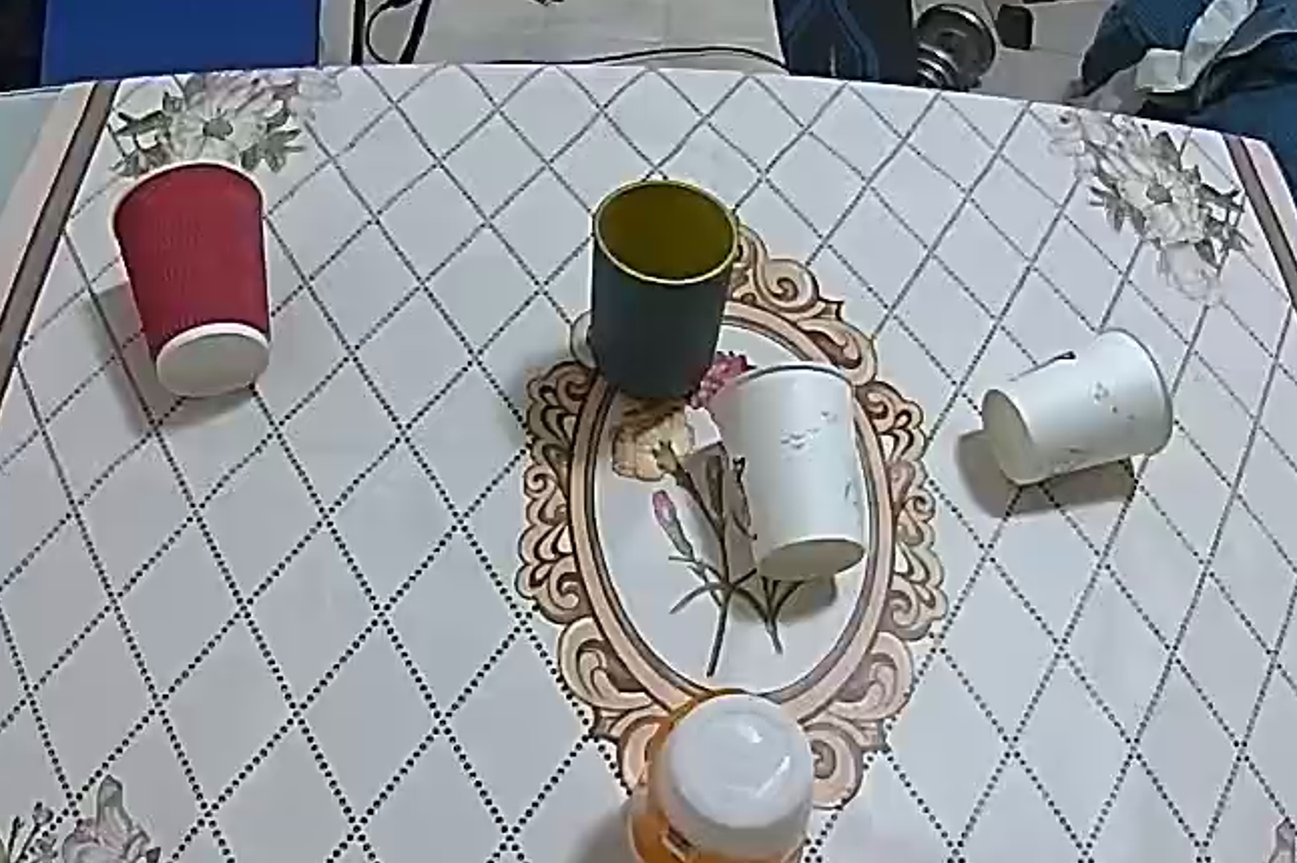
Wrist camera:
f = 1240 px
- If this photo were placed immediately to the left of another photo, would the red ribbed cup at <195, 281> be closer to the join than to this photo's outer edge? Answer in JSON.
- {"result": "no"}
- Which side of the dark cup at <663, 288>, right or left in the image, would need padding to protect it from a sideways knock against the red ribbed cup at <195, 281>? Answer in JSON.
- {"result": "left"}
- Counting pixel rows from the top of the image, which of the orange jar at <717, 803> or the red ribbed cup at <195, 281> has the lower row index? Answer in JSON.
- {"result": "the red ribbed cup"}
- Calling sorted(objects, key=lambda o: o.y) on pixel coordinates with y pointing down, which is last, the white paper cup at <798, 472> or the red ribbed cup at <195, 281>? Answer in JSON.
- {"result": "the white paper cup"}
